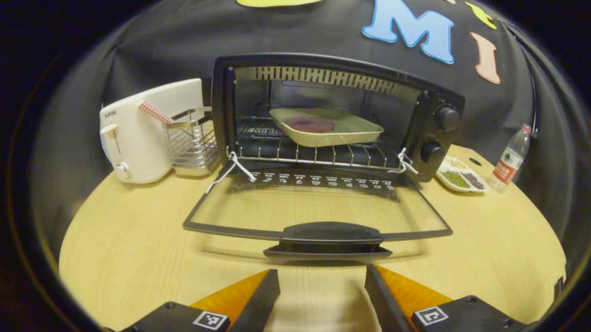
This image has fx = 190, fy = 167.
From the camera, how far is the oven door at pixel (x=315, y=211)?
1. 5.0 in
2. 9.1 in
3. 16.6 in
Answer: 2
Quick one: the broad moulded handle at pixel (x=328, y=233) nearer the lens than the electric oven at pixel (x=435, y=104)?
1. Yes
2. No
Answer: 1
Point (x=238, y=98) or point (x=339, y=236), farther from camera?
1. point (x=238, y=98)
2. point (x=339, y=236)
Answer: 1
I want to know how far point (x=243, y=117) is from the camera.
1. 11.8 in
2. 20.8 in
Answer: 1
